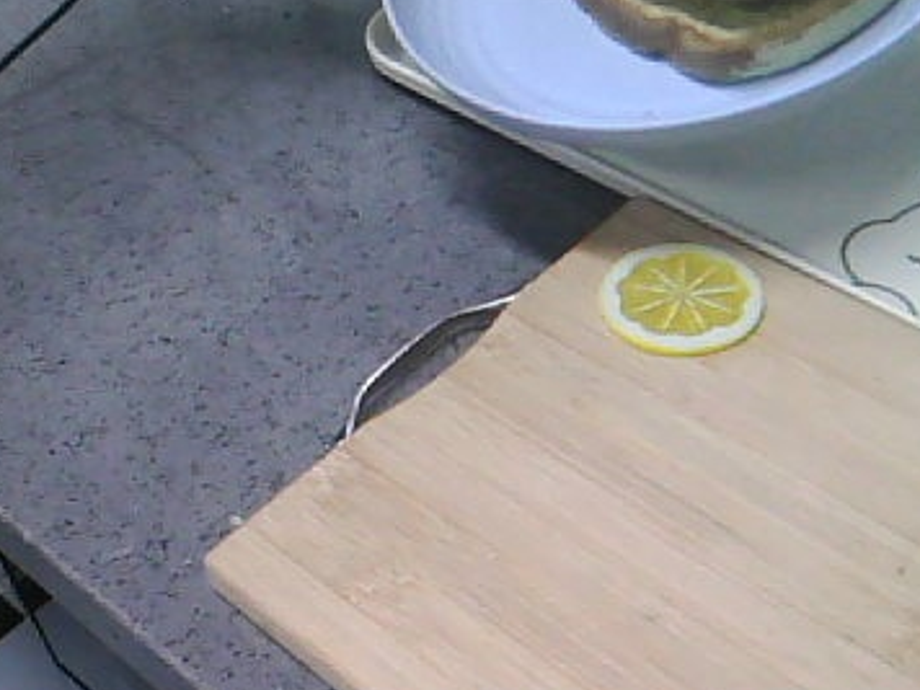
If each half of the frame held a separate inventory, which half's inventory, right or left, would contain the lemon?

right

Which way should the gripper drift, left or right, to steer clear of the lemon?

left

